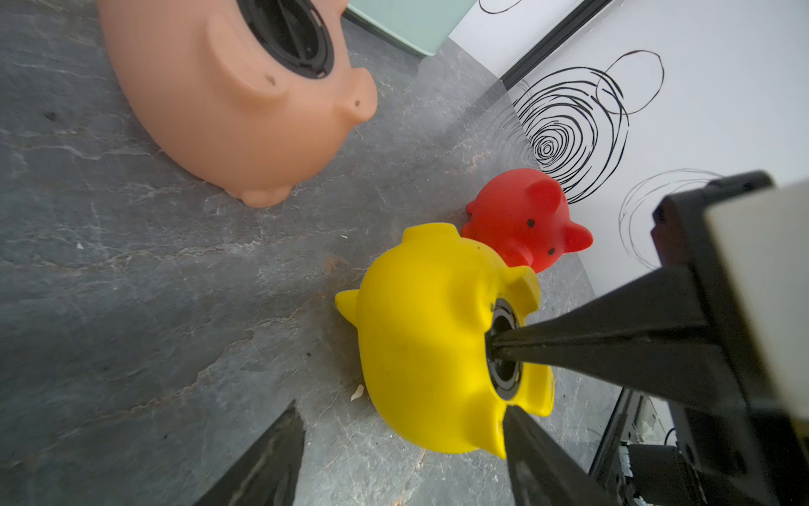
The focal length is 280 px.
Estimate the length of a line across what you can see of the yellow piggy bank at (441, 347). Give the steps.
Physical span ≈ 9.5 cm
Edge pixels: (364, 376), (524, 318)
Span in the image = √((524 − 364)² + (376 − 318)²) = 170 px
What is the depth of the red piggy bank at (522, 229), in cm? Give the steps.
Physical span ≈ 10.6 cm
Edge pixels: (491, 180), (547, 267)
Span in the image = √((547 − 491)² + (267 − 180)²) = 103 px
Distance from the camera = focal length × physical span / span in the image = 280 × 10.6 / 103 = 28.8 cm
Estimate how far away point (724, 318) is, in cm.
8.9
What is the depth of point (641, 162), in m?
0.603
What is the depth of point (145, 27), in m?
0.099
